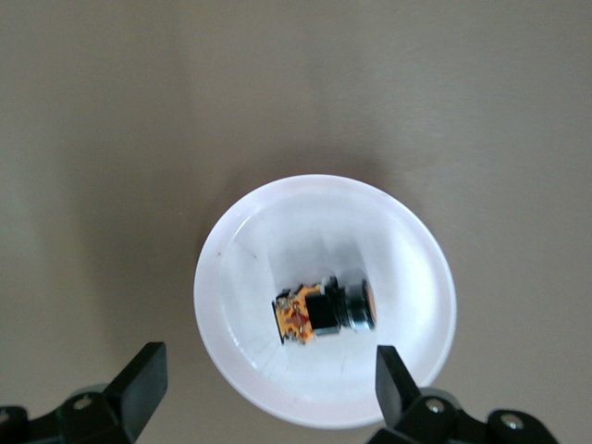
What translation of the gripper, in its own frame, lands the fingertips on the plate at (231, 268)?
You'd move 40 mm to the left, 11 mm up and 116 mm forward.

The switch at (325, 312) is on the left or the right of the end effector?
It's right for the switch at (325, 312).

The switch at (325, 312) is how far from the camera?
Approximately 235 mm.

